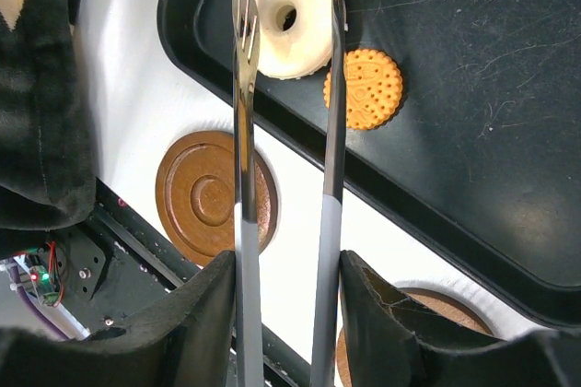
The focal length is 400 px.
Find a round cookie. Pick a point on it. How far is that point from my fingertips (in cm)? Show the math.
Where the fingertips would meet: pixel (287, 257), depth ≈ 15.0 cm
Round cookie: pixel (373, 77), depth ≈ 23.7 cm
Forward = object depth − fingertip depth = 23.7 − 15.0 = 8.7 cm
Right of the fingertips ≈ 5.0 cm
Down from the fingertips ≈ -9.7 cm
Distance = √(forward² + right² + down²) = √(8.7² + 5.0² + (-9.7)²) = 14.0 cm
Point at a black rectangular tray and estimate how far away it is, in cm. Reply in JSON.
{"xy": [519, 167], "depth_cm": 22.3}
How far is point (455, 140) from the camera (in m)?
0.234
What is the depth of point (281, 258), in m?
0.303
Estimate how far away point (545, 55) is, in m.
0.208
